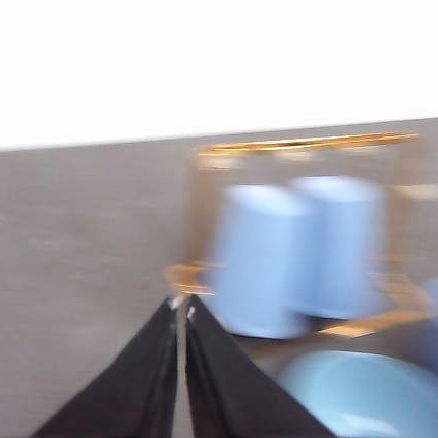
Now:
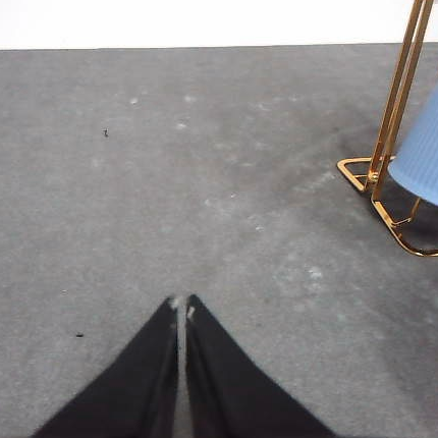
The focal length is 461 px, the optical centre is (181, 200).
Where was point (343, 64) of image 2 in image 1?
[179, 160]
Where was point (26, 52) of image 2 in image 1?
out of view
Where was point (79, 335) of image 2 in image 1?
out of view
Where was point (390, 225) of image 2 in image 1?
hidden
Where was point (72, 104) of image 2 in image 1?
out of view
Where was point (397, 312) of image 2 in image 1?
hidden
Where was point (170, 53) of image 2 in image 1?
[26, 154]
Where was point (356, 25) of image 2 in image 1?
[190, 121]
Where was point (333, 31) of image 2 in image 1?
[172, 126]
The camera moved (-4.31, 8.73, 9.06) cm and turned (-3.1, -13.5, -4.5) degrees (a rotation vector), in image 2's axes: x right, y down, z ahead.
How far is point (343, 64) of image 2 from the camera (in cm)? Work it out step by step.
Match in image 1: (179, 160)
Lens distortion: small
Corrected for the turn = (179, 160) rotated by (3.1, 13.5, 4.5) degrees = (294, 137)
Disparity in y = 137 - 64 = 73 px
Pixels from centre = 137 - 200 = -63 px
Depth = (focal length · move down - pixels from centre · move ahead) / disparity = (461 · 8.73 - (-63) · 9.06) / 73 = (4024.53 - (-570.78)) / 73 = 4595.31 / 73 = 62.9 cm
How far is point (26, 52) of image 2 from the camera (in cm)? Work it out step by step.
Match in image 1: out of view, so can't triangulate
Depth ≈ 66.4 cm
